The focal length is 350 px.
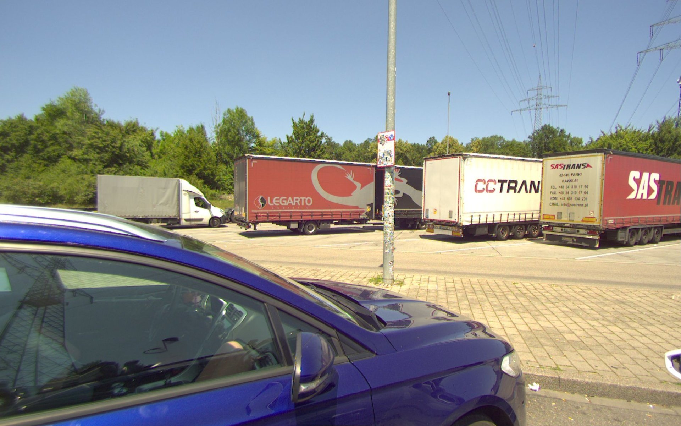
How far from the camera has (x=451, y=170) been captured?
52.8 ft

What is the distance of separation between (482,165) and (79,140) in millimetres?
39977

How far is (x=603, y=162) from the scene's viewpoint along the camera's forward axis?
14274 millimetres

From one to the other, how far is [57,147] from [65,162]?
6.34 m

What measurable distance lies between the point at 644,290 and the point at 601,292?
2.47 feet

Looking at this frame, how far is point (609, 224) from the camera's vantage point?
14.7 m

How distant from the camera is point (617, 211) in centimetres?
1510

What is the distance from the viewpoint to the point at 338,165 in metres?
19.8

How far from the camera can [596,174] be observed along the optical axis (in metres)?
14.1

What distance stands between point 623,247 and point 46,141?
53.6m

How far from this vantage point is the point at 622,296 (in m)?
5.73

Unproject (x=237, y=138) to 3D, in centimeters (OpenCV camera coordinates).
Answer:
(-1218, -849, 4039)

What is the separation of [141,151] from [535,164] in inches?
1617

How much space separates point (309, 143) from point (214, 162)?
12.5 m

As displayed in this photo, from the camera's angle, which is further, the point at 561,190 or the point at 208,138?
the point at 208,138

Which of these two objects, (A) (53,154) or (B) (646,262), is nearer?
(B) (646,262)

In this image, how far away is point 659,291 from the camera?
6069 millimetres

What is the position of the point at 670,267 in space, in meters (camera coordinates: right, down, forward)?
(9.20, 1.40, 9.81)

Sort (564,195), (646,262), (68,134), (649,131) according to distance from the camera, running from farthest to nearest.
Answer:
(68,134) > (649,131) > (564,195) > (646,262)

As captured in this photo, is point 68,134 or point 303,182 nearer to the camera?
point 303,182

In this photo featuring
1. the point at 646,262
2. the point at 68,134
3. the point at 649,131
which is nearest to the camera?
the point at 646,262

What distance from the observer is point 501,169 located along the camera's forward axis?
1720 centimetres

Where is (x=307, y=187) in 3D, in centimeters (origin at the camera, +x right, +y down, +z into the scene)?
(-194, -147, 1898)
